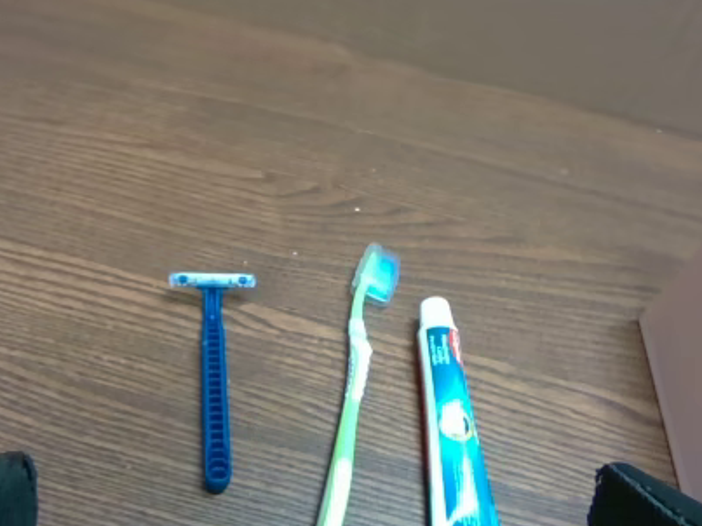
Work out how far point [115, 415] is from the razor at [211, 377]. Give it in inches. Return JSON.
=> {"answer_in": 1.7}
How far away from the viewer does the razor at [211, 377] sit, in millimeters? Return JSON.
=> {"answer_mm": 257}
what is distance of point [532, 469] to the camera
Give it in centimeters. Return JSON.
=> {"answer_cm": 26.6}
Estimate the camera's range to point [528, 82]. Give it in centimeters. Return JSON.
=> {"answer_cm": 58.6}
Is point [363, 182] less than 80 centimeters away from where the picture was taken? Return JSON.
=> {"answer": true}
